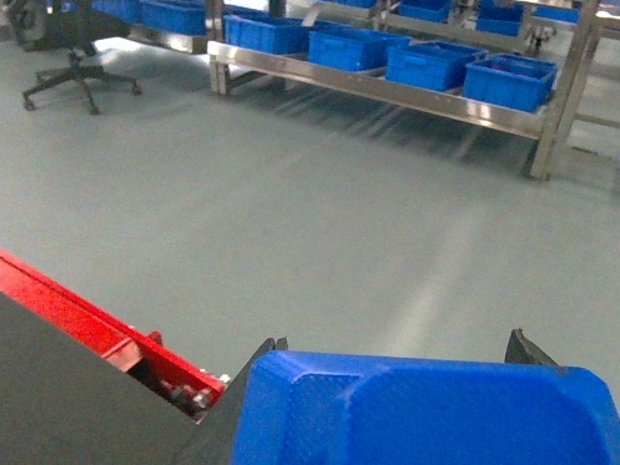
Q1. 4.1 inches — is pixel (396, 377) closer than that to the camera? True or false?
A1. true

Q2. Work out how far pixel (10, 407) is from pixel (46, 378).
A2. 1.2 inches

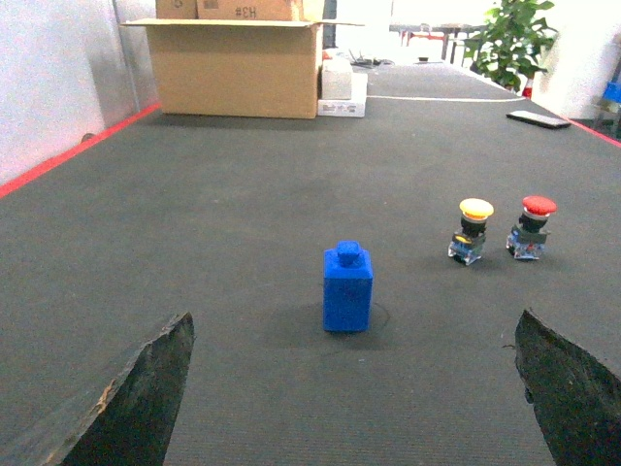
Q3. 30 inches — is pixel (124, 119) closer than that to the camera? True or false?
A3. false

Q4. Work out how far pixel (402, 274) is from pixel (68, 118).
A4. 33.4 inches

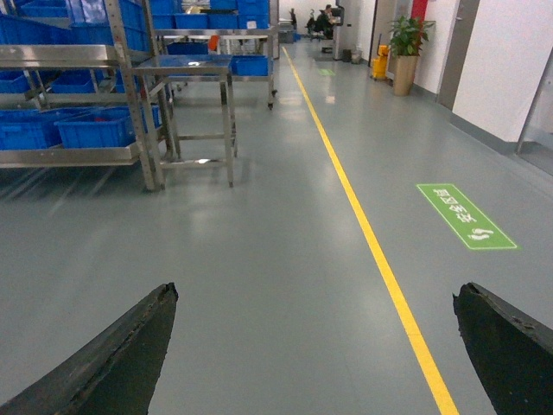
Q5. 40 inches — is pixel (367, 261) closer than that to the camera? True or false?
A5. false

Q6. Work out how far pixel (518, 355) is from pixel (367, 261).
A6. 66.1 inches

